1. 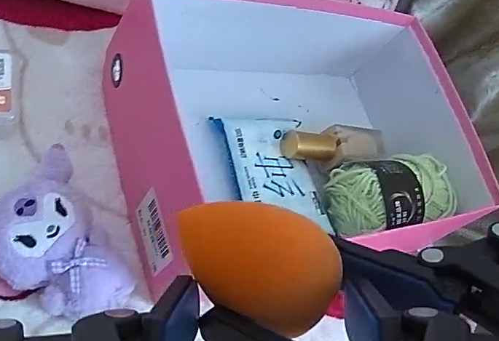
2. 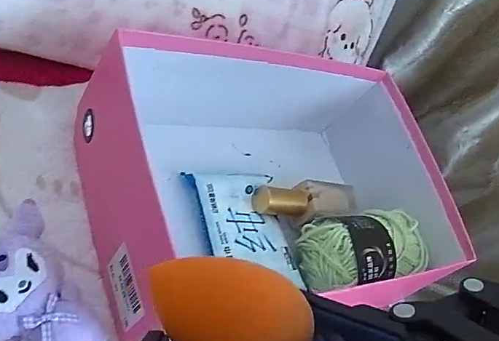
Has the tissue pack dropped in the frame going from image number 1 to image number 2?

Yes

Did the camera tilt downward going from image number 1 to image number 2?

No

